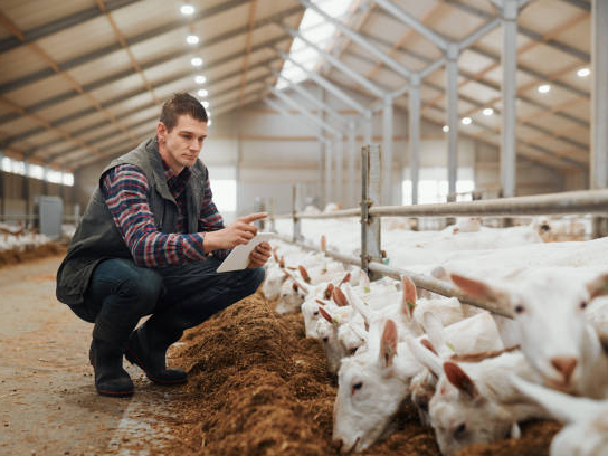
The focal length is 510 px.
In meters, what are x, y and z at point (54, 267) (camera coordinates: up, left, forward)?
(-0.79, 4.99, 9.99)

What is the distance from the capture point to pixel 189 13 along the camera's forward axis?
36.8 ft

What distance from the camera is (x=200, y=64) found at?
48.9 ft

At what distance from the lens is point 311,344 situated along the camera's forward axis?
308cm

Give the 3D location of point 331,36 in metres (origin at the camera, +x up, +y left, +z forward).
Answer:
(6.50, -0.92, 17.20)

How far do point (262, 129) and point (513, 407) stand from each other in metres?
23.1

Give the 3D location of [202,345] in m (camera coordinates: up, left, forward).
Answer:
(-0.77, 0.66, 3.28)

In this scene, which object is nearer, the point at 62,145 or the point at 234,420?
the point at 234,420

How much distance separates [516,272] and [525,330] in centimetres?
33

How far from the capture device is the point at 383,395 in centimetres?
171

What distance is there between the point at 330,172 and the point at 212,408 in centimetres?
1967

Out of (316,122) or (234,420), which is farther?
(316,122)

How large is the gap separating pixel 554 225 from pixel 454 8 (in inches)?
228

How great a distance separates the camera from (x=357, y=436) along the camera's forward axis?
5.40ft

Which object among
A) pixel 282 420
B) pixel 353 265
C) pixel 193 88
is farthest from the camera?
pixel 193 88

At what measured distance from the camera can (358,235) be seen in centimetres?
679

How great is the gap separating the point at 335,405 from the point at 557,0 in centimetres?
1260

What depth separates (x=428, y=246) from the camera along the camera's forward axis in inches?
195

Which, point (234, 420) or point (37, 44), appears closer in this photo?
point (234, 420)

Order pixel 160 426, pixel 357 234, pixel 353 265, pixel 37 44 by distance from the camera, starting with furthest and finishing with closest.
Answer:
pixel 37 44 → pixel 357 234 → pixel 353 265 → pixel 160 426

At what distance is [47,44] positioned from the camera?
1015cm

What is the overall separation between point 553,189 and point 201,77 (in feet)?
53.8

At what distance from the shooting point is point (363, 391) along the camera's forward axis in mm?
1704
